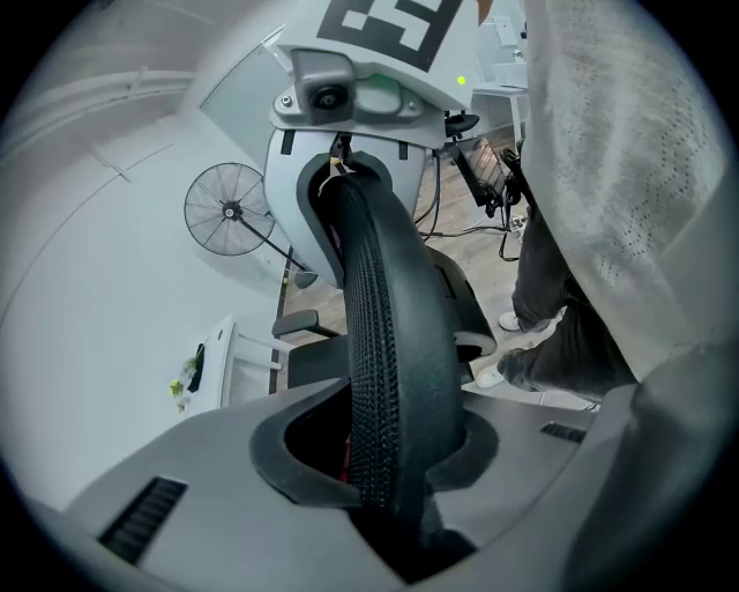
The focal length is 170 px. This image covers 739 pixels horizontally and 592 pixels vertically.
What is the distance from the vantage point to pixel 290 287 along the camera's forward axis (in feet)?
7.670

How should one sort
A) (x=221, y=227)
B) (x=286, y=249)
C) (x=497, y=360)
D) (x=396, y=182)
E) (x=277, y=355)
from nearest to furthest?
(x=396, y=182)
(x=497, y=360)
(x=221, y=227)
(x=277, y=355)
(x=286, y=249)

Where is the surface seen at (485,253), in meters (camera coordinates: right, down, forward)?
(0.930, -0.319, 1.256)

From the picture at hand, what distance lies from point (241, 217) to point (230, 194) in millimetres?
258

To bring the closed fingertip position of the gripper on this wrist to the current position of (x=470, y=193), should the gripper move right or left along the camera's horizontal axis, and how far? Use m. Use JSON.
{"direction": "right", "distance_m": 1.064}

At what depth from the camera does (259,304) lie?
185.9cm

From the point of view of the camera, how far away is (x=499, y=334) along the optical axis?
40.28 inches

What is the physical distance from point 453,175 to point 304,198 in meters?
2.486

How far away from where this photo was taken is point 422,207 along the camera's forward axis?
1.830 meters

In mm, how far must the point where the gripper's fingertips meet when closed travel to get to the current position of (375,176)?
141

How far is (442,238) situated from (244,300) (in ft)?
7.067

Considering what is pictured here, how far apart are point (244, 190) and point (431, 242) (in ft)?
6.292

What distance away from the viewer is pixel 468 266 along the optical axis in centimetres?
128.6

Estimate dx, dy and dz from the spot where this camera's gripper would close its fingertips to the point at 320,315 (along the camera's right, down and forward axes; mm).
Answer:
(-555, 185, 1728)

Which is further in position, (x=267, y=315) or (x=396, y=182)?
(x=267, y=315)

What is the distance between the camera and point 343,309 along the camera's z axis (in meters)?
1.716

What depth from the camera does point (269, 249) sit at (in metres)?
2.282

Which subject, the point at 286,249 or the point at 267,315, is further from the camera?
the point at 286,249

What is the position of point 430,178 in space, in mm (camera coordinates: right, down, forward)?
(783, -1519, 2015)

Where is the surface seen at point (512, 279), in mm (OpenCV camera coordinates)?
(1041, -102, 1086)

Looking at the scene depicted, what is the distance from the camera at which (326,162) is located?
104mm

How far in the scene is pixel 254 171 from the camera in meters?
1.339

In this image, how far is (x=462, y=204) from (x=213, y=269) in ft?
8.745

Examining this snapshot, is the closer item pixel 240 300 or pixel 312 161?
pixel 312 161

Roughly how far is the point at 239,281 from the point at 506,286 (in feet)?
8.336

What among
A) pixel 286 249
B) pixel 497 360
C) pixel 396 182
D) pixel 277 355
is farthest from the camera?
pixel 286 249

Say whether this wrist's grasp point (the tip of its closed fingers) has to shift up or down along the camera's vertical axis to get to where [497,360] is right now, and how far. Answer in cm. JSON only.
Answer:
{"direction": "down", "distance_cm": 38.9}
